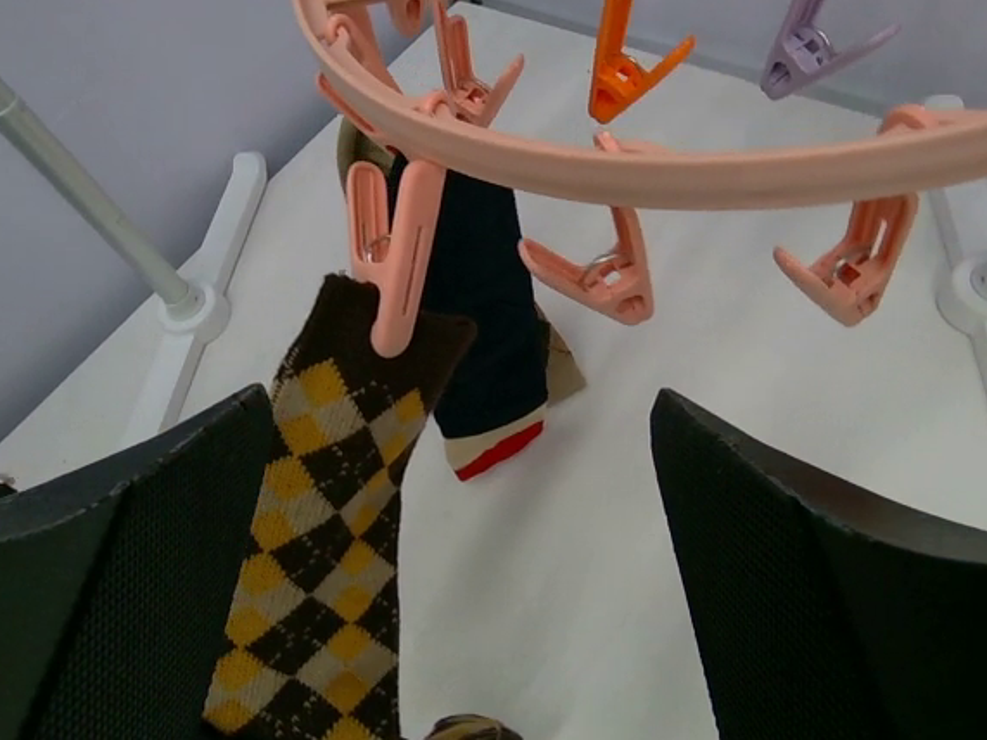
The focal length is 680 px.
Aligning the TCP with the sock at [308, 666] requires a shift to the left.
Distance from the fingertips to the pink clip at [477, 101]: 16 centimetres.
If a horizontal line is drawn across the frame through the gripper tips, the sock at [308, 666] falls below it.
